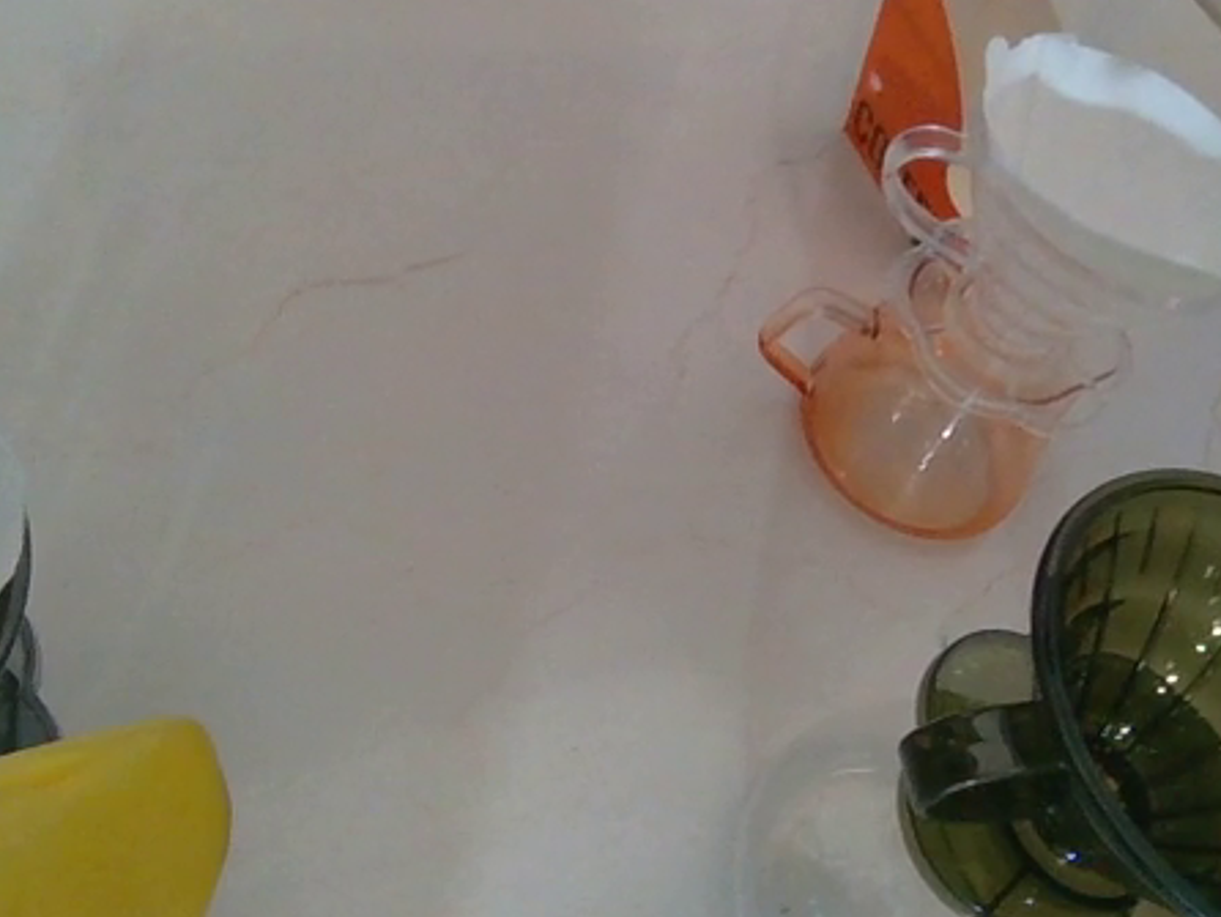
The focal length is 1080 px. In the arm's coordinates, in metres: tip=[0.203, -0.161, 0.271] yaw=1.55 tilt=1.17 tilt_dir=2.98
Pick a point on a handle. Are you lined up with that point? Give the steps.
Handle: at (984, 765)
Where the gripper would land if lowered straight down: below the picture
Error right in the picture ≈ 0.077 m
Error up in the picture ≈ 0.040 m
Picture right, in the arm's axes = (cos(yaw), sin(yaw)) = (cos(1.55), sin(1.55)) = (0.021, 1.000)
Picture up, in the arm's axes = (-sin(yaw), cos(yaw)) = (-1.000, 0.021)
Move = error right * picture right + error up * picture up = 0.077 * (0.021, 1.000) + 0.040 * (-1.000, 0.021) = (-0.038, 0.078) m
Target = tip + move = (0.203, -0.161) + (-0.038, 0.078) = (0.165, -0.083) m
Length of the move = sqrt((-0.038)^2 + 0.078^2) = 0.087 m
Lined up (within 0.02 m)? 0.087 >= 0.02, so no
